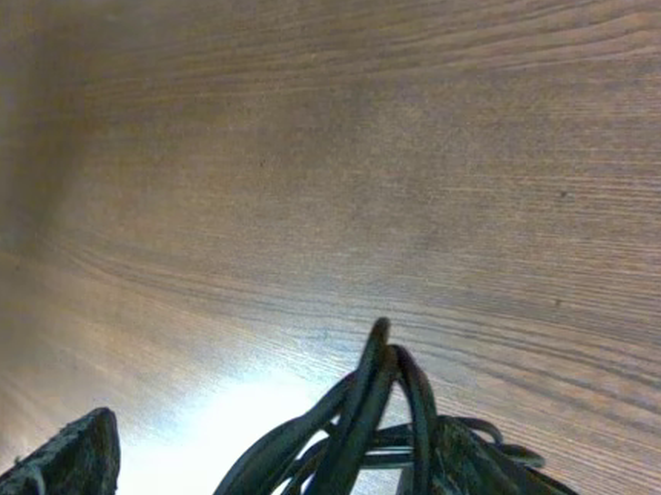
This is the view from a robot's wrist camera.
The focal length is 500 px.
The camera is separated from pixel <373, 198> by 31 centimeters.
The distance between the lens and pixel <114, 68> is 47 centimeters.
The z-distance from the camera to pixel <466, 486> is 8 centimeters.
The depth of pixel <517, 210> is 26 centimeters.
